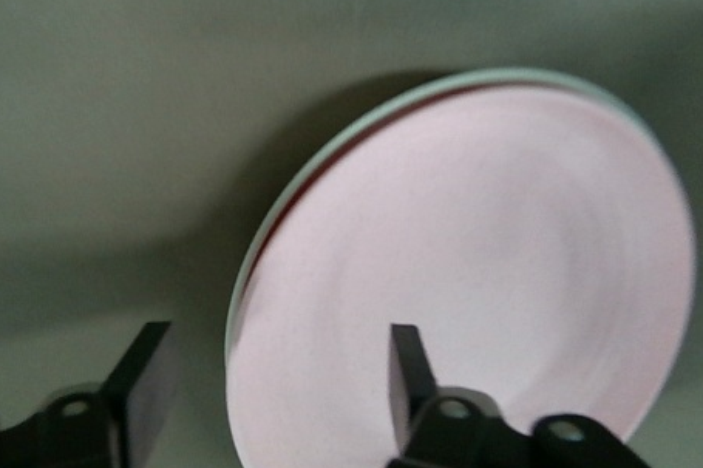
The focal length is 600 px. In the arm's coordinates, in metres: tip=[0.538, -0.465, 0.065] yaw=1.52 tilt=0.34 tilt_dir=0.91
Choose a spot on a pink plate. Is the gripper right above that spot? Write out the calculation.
Pink plate: pixel (502, 212)
Where the gripper would land: (251, 300)
Offset right in the picture ≈ 0.102 m
Offset up in the picture ≈ 0.015 m
Picture right, in the arm's axes = (cos(yaw), sin(yaw)) = (cos(1.52), sin(1.52)) = (0.051, 0.999)
Picture up, in the arm's axes = (-sin(yaw), cos(yaw)) = (-0.999, 0.051)
Move = offset right × picture right + offset up × picture up = 0.102 × (0.051, 0.999) + 0.015 × (-0.999, 0.051) = (-0.010, 0.103) m
New position = tip + move = (0.538, -0.465) + (-0.010, 0.103) = (0.528, -0.362) m
Length of the move = √((-0.010)² + 0.103²) = 0.103 m
Lined up (within 0.02 m)? 0.103 ≥ 0.02, so no
